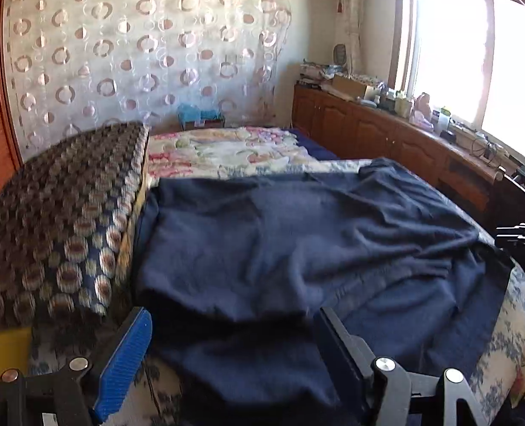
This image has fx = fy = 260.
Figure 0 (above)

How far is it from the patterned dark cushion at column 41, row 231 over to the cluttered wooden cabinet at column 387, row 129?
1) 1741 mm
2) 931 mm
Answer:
1)
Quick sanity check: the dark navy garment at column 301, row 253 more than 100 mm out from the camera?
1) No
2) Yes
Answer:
2)
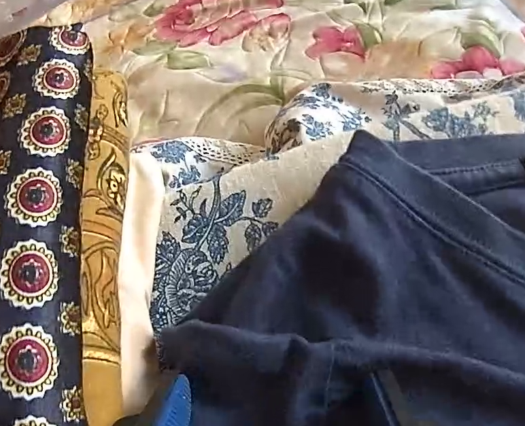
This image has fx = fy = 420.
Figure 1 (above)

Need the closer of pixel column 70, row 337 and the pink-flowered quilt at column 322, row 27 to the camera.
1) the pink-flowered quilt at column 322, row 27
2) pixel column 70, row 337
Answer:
2)
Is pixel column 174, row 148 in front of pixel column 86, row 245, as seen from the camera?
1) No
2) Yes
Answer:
1)
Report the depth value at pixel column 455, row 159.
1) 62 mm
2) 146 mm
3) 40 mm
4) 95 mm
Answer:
2)
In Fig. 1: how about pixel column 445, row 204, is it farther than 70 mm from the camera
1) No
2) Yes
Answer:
2)
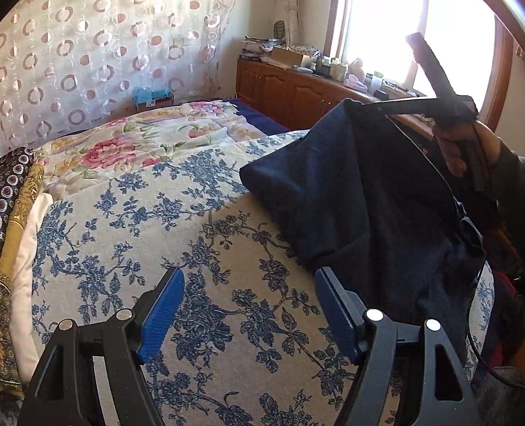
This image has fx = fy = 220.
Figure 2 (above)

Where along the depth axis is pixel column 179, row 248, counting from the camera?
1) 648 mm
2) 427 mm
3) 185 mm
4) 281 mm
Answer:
3)
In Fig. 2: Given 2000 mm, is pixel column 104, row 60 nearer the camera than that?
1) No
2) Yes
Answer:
2)
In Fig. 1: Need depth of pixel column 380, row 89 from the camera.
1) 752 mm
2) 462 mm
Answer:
2)
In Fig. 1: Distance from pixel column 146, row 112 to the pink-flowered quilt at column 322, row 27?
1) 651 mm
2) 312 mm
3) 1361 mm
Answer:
2)
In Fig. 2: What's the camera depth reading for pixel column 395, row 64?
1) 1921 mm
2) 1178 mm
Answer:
2)
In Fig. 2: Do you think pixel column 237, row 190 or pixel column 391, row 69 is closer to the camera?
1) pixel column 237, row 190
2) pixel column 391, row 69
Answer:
1)
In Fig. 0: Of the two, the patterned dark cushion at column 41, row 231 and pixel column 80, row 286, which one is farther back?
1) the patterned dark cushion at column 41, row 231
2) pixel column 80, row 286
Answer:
1)
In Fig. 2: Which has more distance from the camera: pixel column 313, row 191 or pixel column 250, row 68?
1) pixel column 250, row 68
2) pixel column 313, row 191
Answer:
1)
